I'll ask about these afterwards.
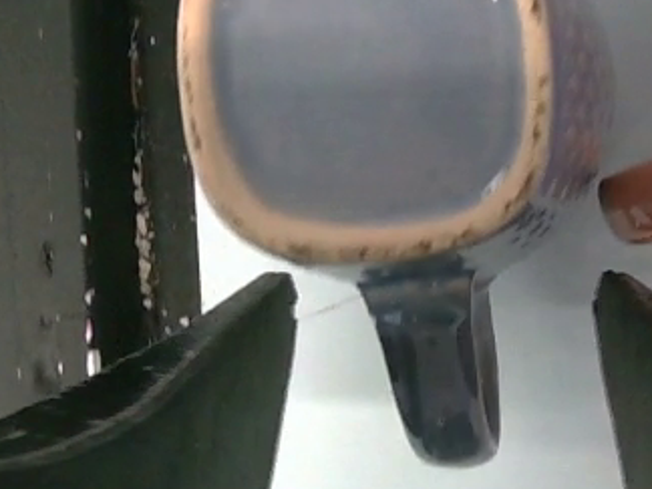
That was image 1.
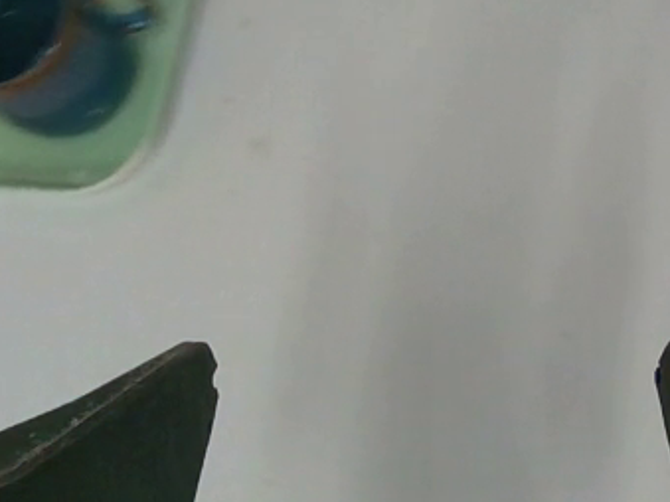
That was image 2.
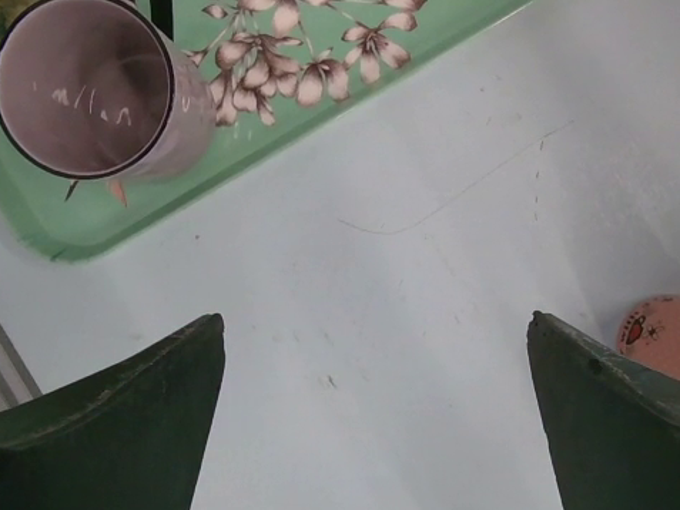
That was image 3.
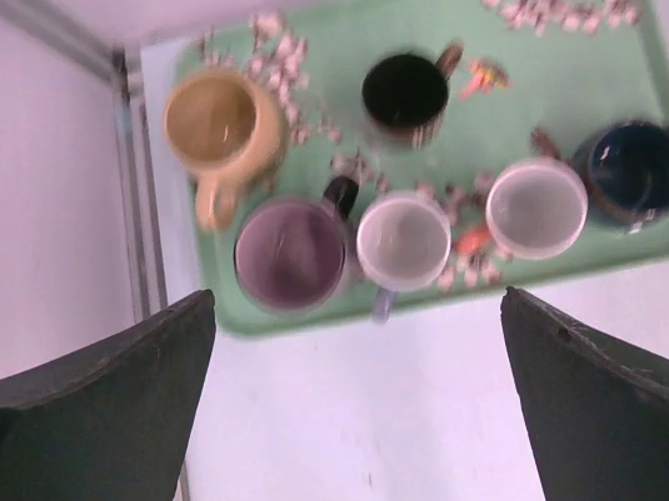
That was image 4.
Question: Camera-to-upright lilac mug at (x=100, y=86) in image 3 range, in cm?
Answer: That's 35.5 centimeters.

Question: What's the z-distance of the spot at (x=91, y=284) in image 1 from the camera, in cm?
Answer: It's roughly 19.5 centimeters from the lens.

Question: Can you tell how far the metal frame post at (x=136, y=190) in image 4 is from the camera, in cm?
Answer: The depth is 53.2 centimeters.

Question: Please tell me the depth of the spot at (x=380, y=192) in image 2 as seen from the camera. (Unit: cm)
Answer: 39.1 centimeters from the camera.

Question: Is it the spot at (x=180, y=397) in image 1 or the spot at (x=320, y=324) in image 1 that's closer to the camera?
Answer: The spot at (x=180, y=397) in image 1 is nearer.

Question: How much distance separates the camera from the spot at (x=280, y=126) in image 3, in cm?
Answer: Approximately 35.9 centimeters.

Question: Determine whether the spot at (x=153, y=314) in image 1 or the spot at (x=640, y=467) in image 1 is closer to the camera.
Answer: The spot at (x=640, y=467) in image 1, I think.

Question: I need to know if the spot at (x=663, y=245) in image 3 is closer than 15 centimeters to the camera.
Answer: no

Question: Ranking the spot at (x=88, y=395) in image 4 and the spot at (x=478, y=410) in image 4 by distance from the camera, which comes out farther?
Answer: The farther one is the spot at (x=478, y=410) in image 4.

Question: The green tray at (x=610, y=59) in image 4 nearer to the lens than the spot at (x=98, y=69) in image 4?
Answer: yes

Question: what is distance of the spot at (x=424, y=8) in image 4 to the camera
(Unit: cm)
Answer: Roughly 45.9 centimeters from the viewpoint.

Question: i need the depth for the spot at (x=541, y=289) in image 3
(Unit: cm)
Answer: It's roughly 35.5 centimeters from the lens.

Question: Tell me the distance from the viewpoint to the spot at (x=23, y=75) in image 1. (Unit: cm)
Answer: Approximately 19.3 centimeters.

